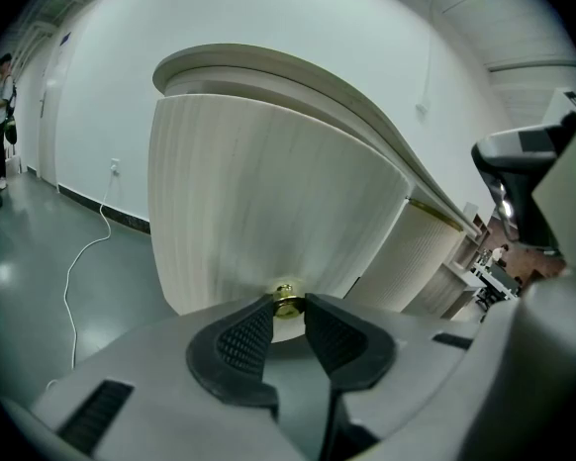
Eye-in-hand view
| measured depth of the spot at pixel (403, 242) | 524 mm |
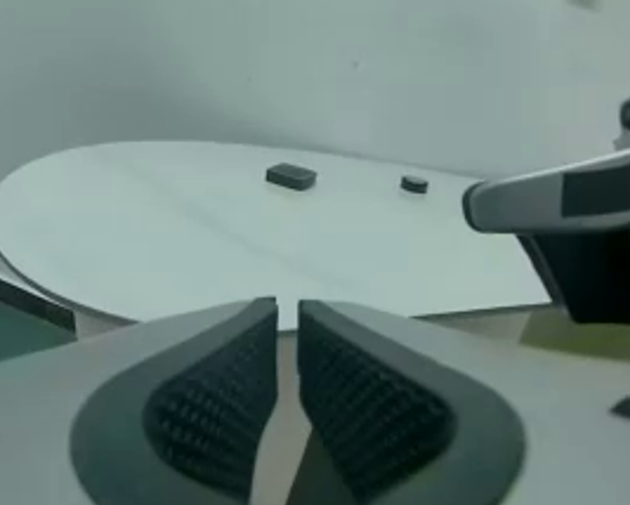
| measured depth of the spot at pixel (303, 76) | 756 mm |
